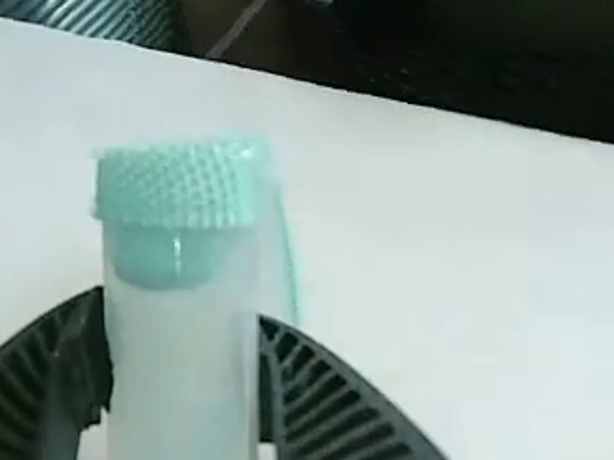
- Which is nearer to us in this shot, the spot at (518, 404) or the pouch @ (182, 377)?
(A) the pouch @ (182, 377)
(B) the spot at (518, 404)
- A
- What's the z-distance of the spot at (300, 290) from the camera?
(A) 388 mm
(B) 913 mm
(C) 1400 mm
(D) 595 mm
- A
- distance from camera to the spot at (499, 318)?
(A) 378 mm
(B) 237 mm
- A
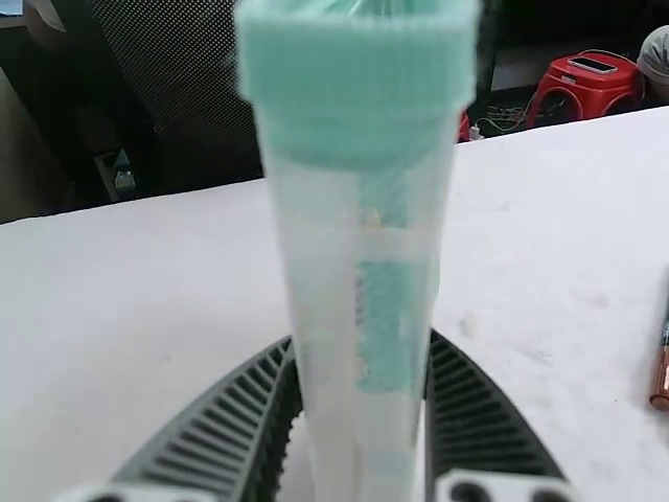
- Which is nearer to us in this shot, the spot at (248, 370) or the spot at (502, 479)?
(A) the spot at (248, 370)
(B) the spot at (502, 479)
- B
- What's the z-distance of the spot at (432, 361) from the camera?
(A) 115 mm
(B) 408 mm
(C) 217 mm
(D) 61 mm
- A
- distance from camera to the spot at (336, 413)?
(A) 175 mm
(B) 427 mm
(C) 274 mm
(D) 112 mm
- D
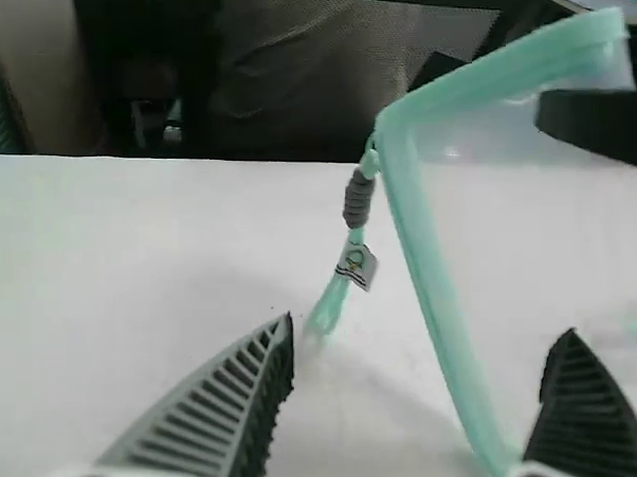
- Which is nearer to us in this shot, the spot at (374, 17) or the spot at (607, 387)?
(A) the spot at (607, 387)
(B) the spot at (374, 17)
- A
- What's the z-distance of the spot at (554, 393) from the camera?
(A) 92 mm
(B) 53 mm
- A
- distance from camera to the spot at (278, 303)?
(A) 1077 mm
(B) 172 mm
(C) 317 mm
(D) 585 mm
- C
